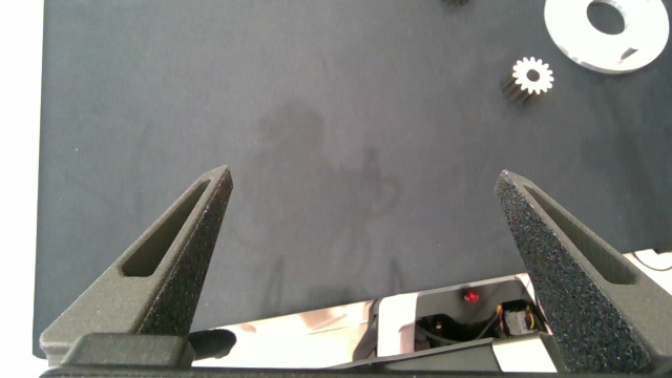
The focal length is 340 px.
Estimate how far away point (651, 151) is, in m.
0.36
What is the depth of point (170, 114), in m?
0.35
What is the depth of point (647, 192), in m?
0.35
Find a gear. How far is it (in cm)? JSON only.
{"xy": [528, 83], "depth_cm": 34.3}
